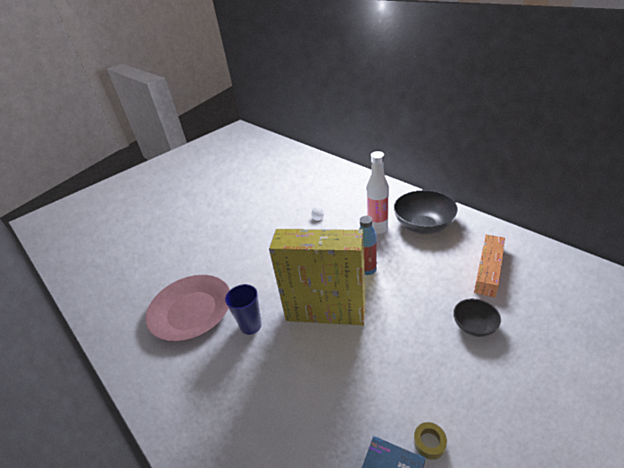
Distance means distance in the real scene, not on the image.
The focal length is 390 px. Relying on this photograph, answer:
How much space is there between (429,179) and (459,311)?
1.629 feet

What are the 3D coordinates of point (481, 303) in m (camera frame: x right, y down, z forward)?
(0.364, 0.149, 0.849)

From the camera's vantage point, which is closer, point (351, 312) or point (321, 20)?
point (351, 312)

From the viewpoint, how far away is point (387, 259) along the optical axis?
1022 mm

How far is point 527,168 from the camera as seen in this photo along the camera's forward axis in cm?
97.5

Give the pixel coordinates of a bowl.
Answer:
[477, 317]

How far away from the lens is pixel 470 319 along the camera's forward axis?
847 millimetres

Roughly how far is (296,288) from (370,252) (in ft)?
0.710

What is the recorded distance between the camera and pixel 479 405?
0.708 m

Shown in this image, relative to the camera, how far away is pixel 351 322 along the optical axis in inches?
34.19

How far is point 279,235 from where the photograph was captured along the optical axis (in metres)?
0.791

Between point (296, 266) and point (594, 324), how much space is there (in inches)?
24.43

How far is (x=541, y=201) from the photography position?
0.991 m

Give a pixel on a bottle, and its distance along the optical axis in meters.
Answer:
(378, 195), 1.023 meters

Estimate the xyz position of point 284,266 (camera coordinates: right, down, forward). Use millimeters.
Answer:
(-56, 66, 787)

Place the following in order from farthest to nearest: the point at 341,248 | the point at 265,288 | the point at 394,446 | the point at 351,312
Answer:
1. the point at 265,288
2. the point at 351,312
3. the point at 341,248
4. the point at 394,446

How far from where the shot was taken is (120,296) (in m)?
1.021

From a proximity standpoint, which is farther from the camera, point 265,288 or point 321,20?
point 321,20

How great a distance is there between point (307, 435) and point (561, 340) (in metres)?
0.535
